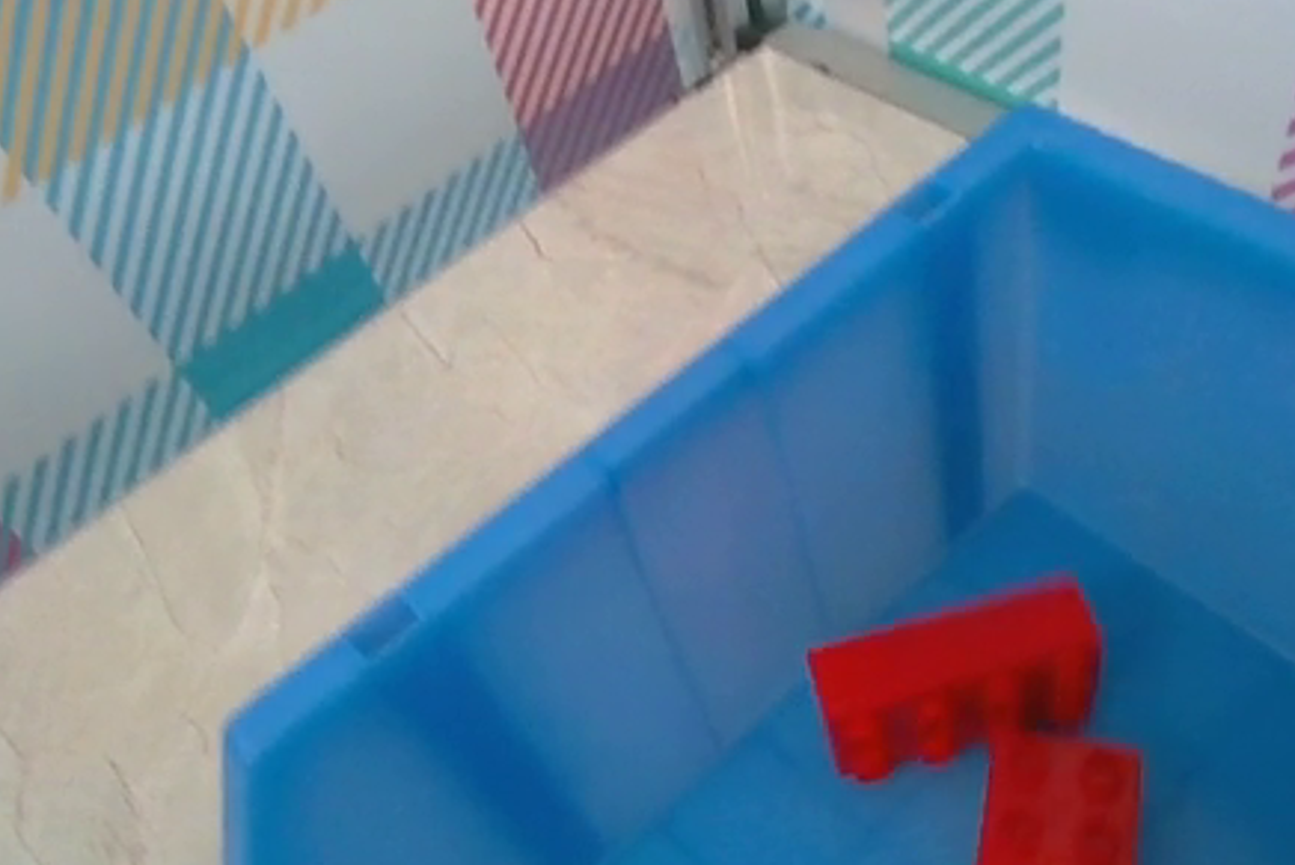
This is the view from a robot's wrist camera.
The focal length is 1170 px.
<question>Sanity check: how long is the red block located at 913,688 really?</question>
<answer>6.4 cm</answer>
